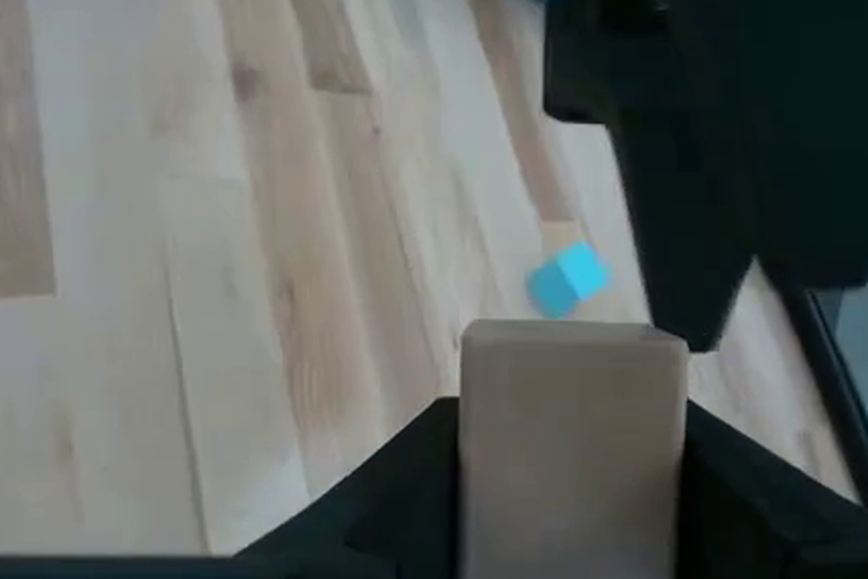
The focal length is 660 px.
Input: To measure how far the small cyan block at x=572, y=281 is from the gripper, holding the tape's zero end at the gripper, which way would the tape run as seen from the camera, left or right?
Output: right
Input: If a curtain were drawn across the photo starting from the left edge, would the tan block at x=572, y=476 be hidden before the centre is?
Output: no
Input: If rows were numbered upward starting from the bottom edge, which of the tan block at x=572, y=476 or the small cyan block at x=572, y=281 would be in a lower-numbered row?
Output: the tan block
